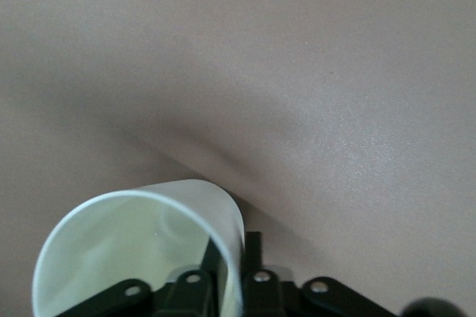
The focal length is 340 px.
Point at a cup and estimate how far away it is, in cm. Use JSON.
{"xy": [147, 232], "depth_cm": 18.9}
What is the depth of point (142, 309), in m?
0.106
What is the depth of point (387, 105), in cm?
19.7
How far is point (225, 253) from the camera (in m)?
0.114
